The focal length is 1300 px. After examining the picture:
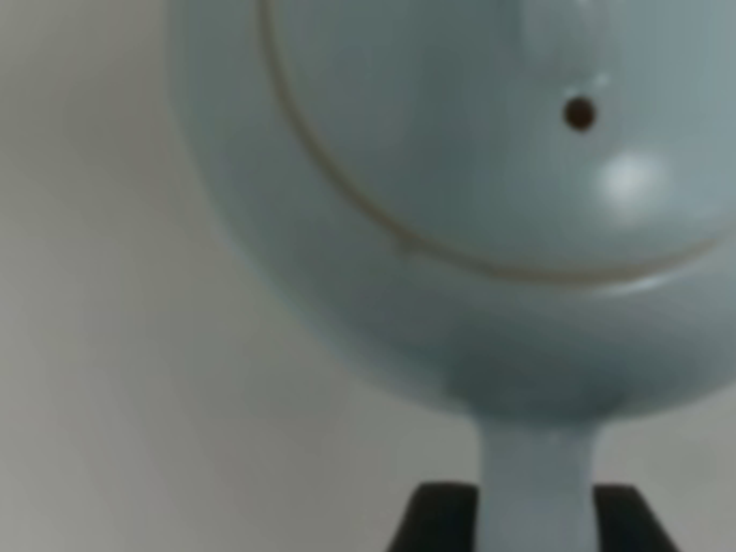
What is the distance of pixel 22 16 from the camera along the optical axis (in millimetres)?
257

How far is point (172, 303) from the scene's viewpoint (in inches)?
9.81

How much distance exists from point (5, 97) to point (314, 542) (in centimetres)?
10.3

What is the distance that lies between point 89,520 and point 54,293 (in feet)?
0.14

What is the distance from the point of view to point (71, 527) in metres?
0.26

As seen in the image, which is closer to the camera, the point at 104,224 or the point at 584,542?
the point at 584,542

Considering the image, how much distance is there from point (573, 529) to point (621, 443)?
12.8cm

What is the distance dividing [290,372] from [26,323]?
0.05m

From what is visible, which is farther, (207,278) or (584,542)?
(207,278)

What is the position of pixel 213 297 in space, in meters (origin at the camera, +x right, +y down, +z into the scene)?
(-0.028, 0.004, 0.247)

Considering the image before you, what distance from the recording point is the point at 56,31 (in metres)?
0.26

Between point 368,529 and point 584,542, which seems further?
point 368,529

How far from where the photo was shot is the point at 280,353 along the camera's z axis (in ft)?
0.80

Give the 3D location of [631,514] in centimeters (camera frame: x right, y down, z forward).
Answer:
(2.3, 2.1, 11.2)

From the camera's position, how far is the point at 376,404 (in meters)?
0.24

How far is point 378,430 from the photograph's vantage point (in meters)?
0.24

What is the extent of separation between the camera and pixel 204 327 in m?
0.25
